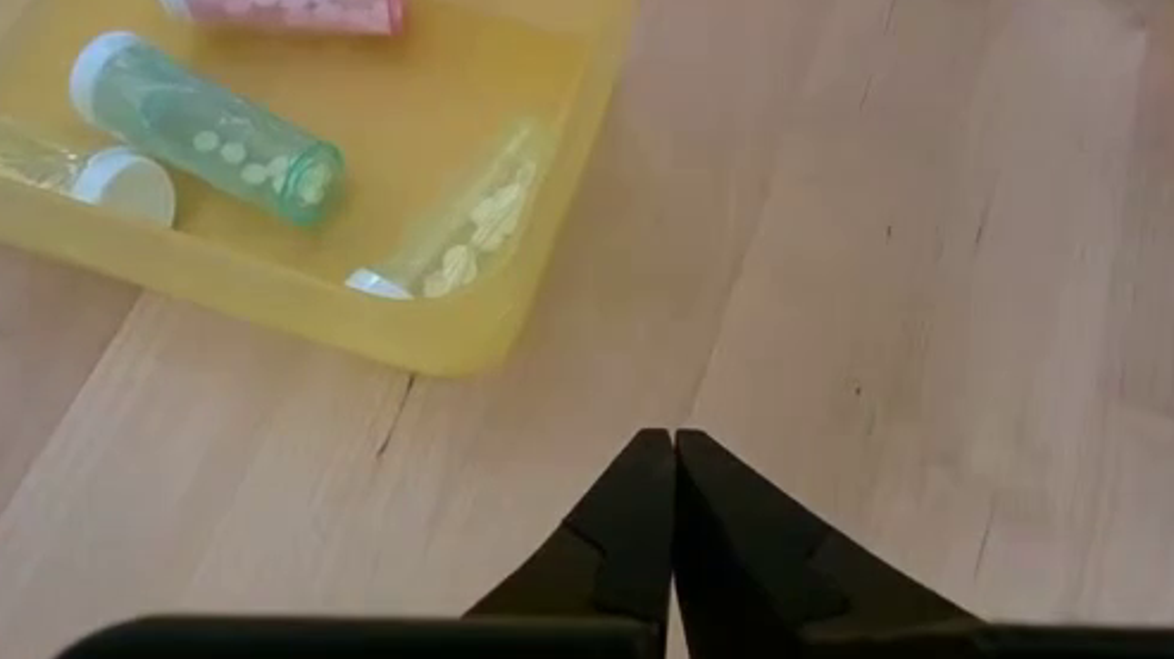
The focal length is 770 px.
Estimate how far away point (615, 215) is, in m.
0.21
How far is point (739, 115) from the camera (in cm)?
22.6
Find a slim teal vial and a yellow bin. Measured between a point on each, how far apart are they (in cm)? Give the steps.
Slim teal vial: pixel (203, 129), depth ≈ 19.0 cm
Yellow bin: pixel (501, 65), depth ≈ 22.9 cm
Gap in the image plane ≈ 7.5 cm
Depth gap = 22.9 - 19.0 = 3.9 cm
Straight-line distance = √(gap in the image plane² + depth gap²) = √(7.5² + 3.9²) = 8.5 cm
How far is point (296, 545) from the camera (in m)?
0.18
